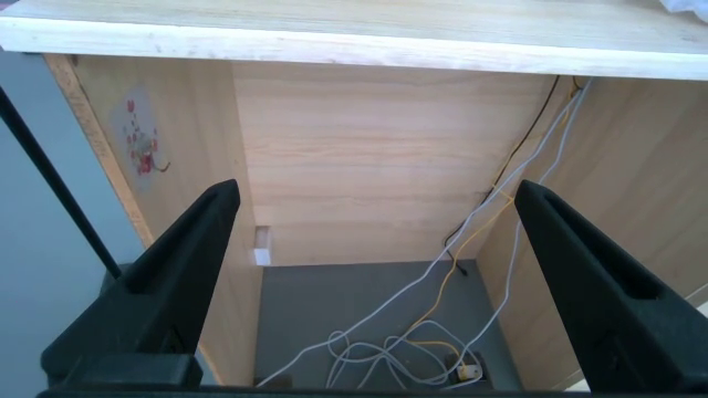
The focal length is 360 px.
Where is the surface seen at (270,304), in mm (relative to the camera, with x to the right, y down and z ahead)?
(-240, 277, 1068)

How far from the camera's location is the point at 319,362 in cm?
99.4

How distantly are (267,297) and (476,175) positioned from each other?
682 millimetres

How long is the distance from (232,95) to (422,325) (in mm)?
801

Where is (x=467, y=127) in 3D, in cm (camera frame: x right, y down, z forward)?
(26.6, -19.0, 86.3)

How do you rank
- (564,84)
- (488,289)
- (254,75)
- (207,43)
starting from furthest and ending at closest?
(488,289) > (564,84) > (254,75) > (207,43)

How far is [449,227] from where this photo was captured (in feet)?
3.70

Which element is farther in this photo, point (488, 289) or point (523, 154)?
point (488, 289)

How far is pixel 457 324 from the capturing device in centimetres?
109.6

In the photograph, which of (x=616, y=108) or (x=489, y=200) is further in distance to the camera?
(x=489, y=200)

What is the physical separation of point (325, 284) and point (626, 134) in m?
0.83

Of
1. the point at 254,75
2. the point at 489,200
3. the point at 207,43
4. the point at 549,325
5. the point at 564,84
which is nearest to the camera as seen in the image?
the point at 207,43

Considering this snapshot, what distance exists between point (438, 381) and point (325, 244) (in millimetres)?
491

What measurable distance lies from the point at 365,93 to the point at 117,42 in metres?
0.61

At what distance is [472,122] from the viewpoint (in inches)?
33.61

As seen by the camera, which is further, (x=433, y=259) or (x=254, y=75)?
(x=433, y=259)

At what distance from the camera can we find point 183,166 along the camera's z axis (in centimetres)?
41.3

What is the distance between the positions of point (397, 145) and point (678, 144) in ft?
1.67

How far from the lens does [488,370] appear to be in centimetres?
103.3

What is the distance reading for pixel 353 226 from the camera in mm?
1065

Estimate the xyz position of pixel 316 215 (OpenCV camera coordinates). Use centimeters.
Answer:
(-10.0, 1.8, 101.0)

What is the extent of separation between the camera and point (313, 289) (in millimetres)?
1116

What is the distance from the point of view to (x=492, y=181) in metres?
1.00
